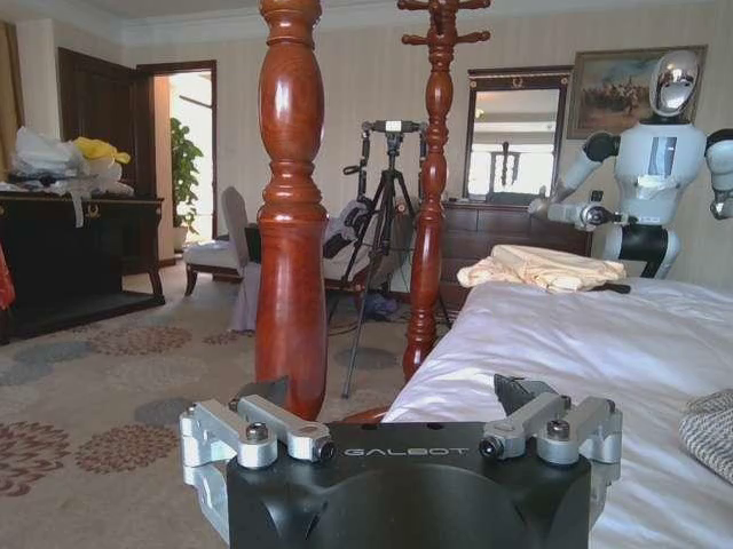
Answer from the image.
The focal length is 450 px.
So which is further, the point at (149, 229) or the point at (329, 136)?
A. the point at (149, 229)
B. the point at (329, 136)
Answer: B.
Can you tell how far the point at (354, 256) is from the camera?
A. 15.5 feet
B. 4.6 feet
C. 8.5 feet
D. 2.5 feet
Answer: C.
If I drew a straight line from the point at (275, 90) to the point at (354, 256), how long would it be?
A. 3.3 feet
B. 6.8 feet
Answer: B.
